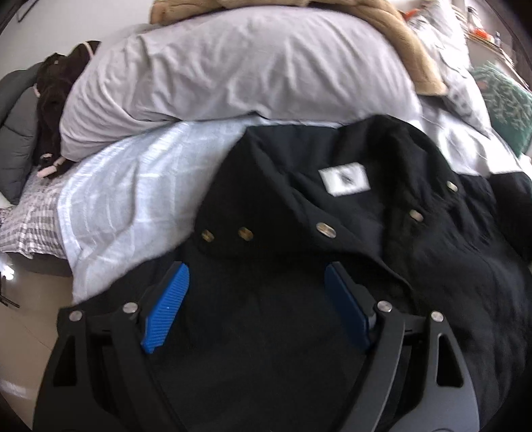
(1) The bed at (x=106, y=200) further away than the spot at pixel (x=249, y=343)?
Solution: yes
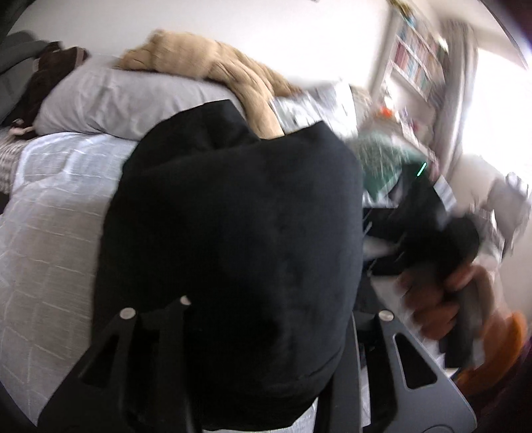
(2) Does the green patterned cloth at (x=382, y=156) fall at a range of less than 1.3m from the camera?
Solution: yes
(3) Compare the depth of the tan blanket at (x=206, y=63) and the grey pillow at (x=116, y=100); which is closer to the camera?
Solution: grey pillow
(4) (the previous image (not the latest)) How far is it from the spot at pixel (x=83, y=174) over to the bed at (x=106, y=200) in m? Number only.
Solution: 0.123
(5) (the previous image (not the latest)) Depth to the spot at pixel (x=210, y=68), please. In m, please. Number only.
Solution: 0.256
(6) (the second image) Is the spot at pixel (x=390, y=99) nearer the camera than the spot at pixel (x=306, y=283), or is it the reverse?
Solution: spot at pixel (x=306, y=283)
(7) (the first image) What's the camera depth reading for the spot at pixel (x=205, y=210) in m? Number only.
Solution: 0.265
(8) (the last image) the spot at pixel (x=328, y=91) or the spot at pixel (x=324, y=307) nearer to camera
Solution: spot at pixel (x=324, y=307)
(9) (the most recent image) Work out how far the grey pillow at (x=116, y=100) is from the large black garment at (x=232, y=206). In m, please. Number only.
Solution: 0.621
